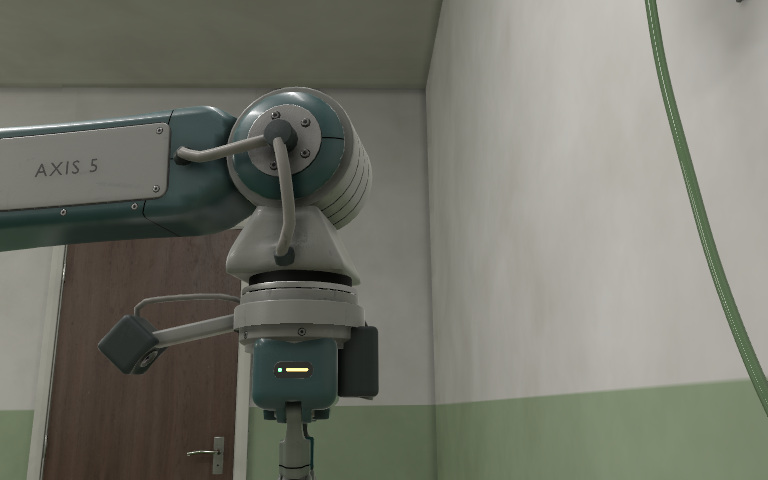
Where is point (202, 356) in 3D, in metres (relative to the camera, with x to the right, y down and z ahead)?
(-0.791, 0.508, 2.890)

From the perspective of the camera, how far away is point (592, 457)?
905mm

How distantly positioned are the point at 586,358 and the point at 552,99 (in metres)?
0.427

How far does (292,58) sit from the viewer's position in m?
2.950

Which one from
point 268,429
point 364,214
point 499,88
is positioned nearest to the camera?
point 499,88

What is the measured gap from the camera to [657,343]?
0.704 meters

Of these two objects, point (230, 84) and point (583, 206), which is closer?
point (583, 206)

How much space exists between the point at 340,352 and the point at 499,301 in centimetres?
121.3

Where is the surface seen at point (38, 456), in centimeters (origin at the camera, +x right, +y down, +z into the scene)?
(-143.5, 89.9, 275.5)

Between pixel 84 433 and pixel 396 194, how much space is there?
170.2cm

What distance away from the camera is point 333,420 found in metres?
2.838

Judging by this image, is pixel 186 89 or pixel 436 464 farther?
pixel 186 89

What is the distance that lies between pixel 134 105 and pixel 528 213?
249.1 centimetres

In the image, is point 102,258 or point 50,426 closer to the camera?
point 50,426

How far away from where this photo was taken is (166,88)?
3.199 meters

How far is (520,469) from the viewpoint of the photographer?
132.0cm

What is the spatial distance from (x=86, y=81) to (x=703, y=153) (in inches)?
122.56

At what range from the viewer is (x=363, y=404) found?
9.378 ft

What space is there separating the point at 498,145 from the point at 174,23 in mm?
1729

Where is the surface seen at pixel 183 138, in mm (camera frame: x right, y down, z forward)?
(-111, -56, 367)

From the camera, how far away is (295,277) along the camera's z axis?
0.336m

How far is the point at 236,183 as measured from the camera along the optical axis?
353mm

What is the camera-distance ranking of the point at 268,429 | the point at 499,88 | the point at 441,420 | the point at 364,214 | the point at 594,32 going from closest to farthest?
the point at 594,32 < the point at 499,88 < the point at 441,420 < the point at 268,429 < the point at 364,214
